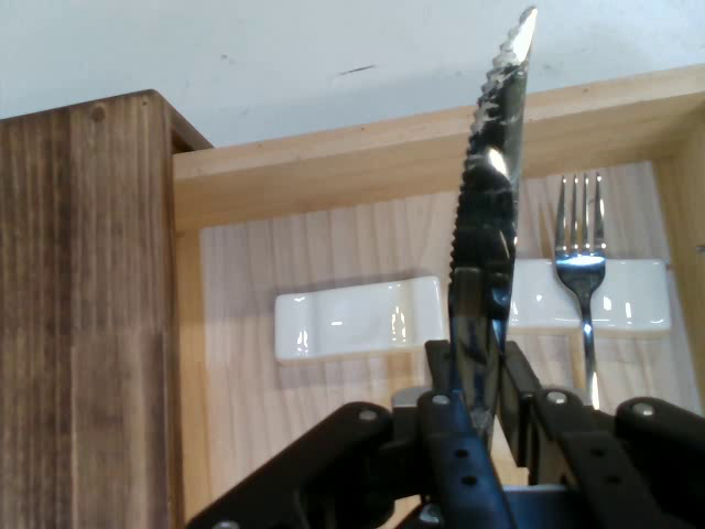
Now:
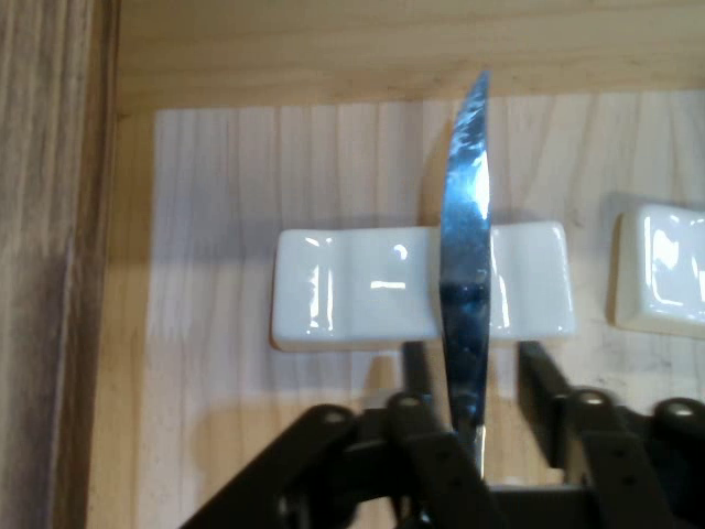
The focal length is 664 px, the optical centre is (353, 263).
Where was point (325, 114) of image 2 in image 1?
[298, 220]
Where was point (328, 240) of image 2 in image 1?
[303, 299]
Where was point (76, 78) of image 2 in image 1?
[157, 248]
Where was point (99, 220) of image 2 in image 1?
[174, 313]
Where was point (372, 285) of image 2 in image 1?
[334, 323]
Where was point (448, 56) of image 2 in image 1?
[359, 187]
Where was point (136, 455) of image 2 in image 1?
[207, 436]
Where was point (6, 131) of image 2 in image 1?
[128, 277]
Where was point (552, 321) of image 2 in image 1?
[433, 334]
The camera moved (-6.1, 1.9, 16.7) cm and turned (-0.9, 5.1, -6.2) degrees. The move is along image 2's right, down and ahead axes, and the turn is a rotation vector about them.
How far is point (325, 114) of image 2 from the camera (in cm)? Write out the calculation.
Same point in image 1: (298, 220)
Lens distortion: small
With the camera's turn undone = (298, 220) rotated by (0.9, -5.1, 6.2) degrees = (244, 200)
Shift in y = 200 - 114 = 86 px
Pixels from centre = 200 - 263 = -63 px
Depth = (focal length * move down - pixels from centre * move ahead) / shift = (664 * 1.9 - (-63) * 16.7) / 86 = (1261.6 - (-1052.1)) / 86 = 2313.7 / 86 = 26.9 cm
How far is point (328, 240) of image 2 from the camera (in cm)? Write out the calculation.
Same point in image 1: (303, 299)
Lens distortion: small
With the camera's turn undone = (303, 299) rotated by (0.9, -5.1, 6.2) degrees = (240, 280)
Shift in x = 240 - 328 = -88 px
Pixels from centre = 240 - 353 = -113 px
Depth = (focal length * move right - pixels from centre * move ahead) / shift = (664 * (-6.1) - (-113) * 16.7) / (-88) = (-4050.4 - (-1887.1)) / (-88) = -2163.3 / (-88) = 24.6 cm
